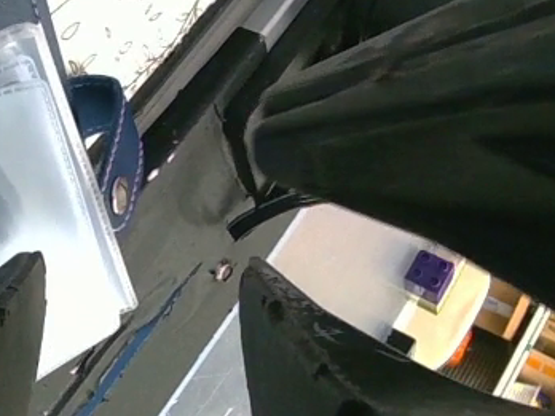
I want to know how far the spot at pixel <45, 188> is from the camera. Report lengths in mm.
The spot at pixel <45, 188> sits about 140 mm away.
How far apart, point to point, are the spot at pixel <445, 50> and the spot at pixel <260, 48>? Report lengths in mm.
They're about 171 mm apart.
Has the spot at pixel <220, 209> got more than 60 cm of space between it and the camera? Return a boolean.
false
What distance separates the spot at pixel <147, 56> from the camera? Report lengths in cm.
19.9 cm, roughly.
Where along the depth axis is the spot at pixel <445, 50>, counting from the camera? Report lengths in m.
Estimated at 0.088 m.
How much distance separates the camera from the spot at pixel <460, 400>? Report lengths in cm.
Roughly 7.7 cm.
